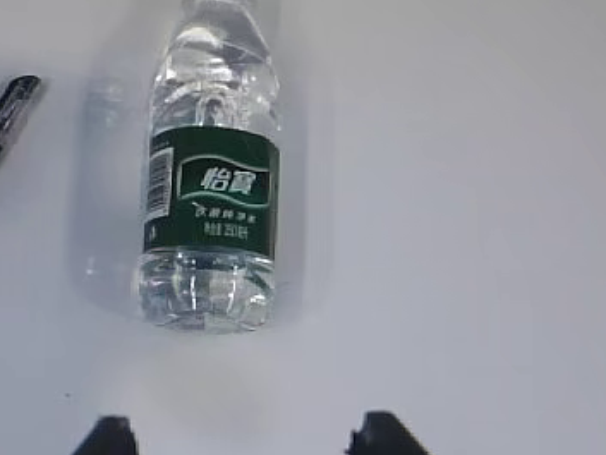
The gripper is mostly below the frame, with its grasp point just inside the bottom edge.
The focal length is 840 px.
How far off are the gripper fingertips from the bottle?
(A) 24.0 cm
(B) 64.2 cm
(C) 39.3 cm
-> (A) 24.0 cm
